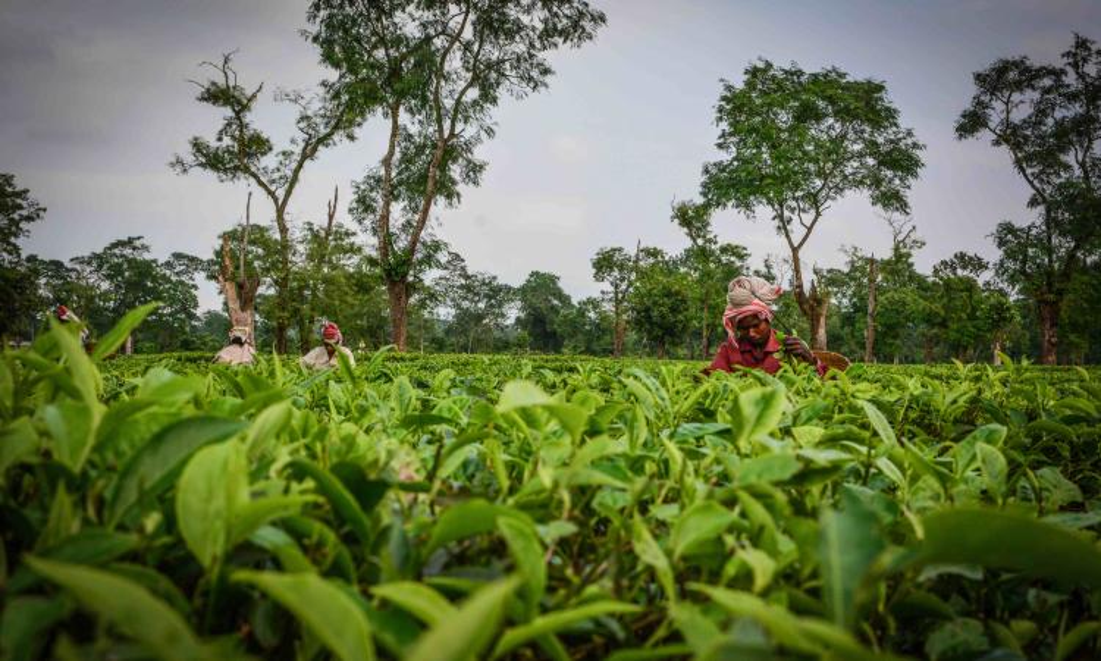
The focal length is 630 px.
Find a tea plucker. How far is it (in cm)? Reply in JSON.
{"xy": [756, 331], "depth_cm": 302.1}
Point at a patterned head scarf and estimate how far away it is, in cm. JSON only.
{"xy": [747, 301], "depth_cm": 314.0}
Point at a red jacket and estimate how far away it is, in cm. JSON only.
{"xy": [750, 359], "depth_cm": 301.9}
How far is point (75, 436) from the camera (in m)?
0.769
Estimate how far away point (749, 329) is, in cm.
304.0
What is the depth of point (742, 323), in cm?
305.5
